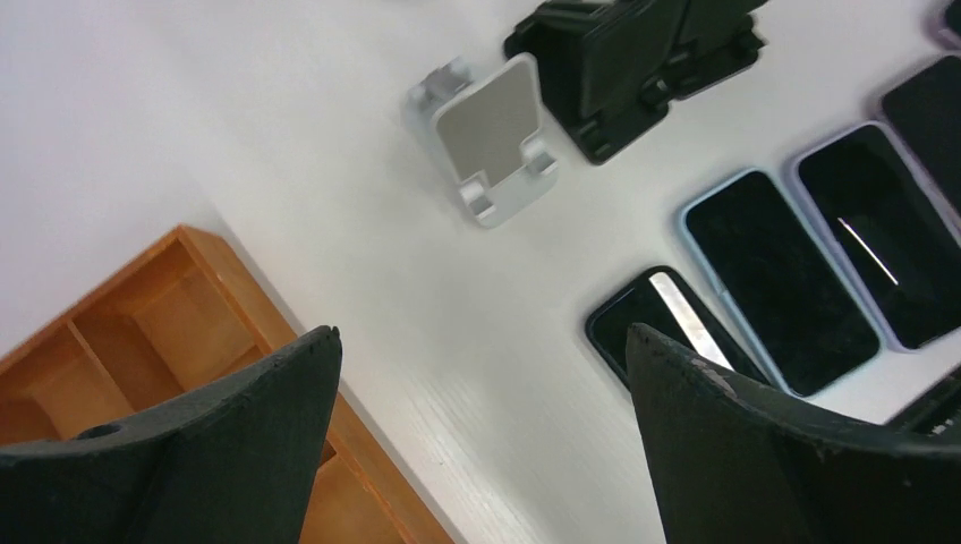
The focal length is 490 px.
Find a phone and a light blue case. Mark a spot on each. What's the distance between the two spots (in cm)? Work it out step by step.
Phone: at (782, 288), depth ~ 32.2 cm
Light blue case: at (765, 362), depth ~ 32.0 cm
Gap across the image ~ 5.0 cm
Depth gap = 32.2 - 32.0 = 0.2 cm
Distance = sqrt(gap across the image**2 + depth gap**2) = sqrt(5.0**2 + 0.2**2) = 5.0 cm
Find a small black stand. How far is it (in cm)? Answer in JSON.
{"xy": [629, 53], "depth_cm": 27.6}
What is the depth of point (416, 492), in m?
0.325
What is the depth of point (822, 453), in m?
0.062
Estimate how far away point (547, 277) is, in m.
0.337
